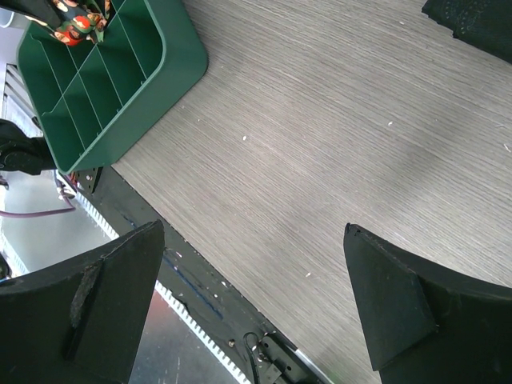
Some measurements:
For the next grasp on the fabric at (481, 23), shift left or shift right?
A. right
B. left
A
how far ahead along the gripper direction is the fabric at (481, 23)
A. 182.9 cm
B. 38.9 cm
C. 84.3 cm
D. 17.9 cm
D
